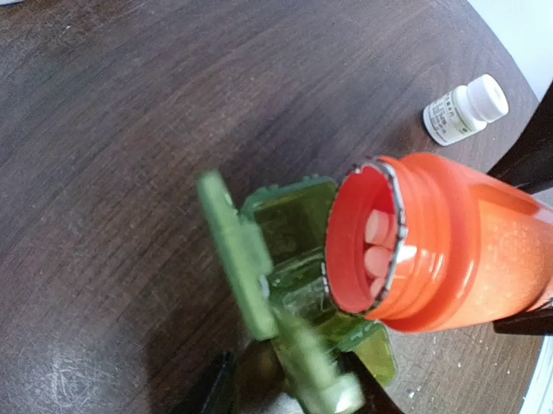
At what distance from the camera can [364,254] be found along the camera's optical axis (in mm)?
71

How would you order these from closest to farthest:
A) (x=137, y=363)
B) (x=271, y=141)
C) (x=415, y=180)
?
1. (x=415, y=180)
2. (x=137, y=363)
3. (x=271, y=141)

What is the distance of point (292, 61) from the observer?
0.13 m

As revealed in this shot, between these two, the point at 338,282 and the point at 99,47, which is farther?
the point at 99,47

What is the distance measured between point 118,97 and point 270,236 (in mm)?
84

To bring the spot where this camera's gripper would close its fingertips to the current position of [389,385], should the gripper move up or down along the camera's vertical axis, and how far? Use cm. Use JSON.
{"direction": "down", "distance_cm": 3.2}

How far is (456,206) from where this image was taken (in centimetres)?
6.0

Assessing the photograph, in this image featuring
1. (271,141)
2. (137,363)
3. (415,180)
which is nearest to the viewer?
(415,180)

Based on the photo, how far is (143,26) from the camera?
107mm

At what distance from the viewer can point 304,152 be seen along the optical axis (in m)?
0.13

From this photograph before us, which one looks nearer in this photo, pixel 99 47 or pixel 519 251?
pixel 519 251

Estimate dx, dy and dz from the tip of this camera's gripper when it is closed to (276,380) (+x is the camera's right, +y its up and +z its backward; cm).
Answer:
(-0.4, -1.3, -1.0)

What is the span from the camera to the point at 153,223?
0.10 metres

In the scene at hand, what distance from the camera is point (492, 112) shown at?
124mm

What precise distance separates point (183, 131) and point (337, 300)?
0.08m

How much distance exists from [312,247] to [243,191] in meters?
0.04

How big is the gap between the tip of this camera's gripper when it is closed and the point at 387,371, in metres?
0.04

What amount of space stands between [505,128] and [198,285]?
0.986 ft

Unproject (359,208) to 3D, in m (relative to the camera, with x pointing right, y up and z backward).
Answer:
(0.020, 0.002, -0.075)

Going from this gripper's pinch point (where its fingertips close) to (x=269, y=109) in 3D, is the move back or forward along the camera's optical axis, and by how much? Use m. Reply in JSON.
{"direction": "forward", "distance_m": 0.030}

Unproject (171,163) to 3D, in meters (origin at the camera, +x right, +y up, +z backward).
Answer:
(-0.043, 0.020, -0.104)

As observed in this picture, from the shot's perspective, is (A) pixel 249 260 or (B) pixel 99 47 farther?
(B) pixel 99 47

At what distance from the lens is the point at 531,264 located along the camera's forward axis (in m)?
0.07

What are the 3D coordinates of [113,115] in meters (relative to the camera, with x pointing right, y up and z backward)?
(-0.068, 0.040, -0.097)

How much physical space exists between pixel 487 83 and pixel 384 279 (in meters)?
0.14

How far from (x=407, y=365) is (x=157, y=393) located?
0.388ft

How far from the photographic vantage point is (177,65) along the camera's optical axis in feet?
0.36
